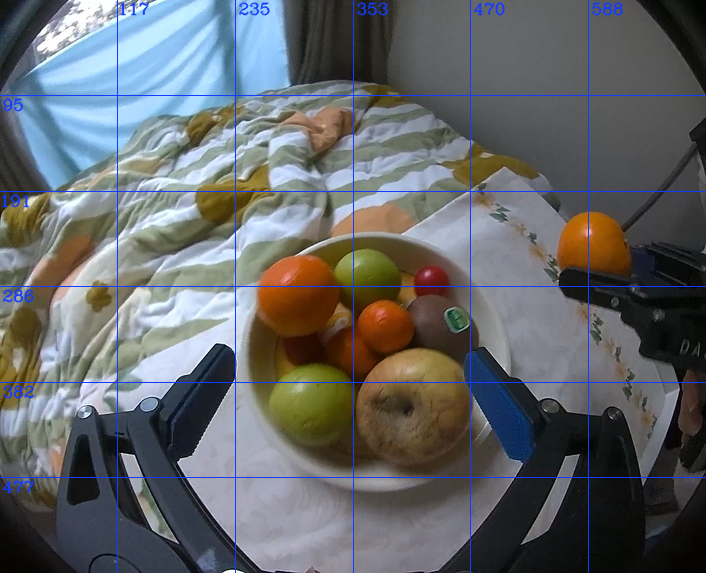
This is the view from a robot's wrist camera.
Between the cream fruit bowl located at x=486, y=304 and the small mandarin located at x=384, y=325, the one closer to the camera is the small mandarin.
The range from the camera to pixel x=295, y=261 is 6.9 inches.
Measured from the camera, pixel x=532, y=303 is 9.4 inches away.
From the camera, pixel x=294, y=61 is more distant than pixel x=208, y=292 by 20.3 inches.
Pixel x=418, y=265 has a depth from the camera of 9.3 inches.
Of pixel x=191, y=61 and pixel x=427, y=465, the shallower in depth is pixel x=427, y=465.
